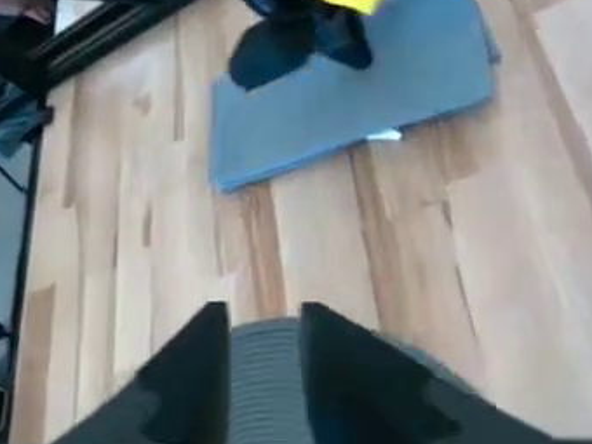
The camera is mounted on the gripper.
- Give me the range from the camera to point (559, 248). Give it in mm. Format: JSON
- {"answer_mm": 366}
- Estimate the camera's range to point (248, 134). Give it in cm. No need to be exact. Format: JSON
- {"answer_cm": 51}
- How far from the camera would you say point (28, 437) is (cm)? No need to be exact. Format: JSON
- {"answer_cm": 51}
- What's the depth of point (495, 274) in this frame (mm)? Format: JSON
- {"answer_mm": 377}
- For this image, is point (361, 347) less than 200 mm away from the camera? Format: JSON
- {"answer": true}
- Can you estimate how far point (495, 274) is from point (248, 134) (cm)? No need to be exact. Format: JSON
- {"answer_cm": 24}
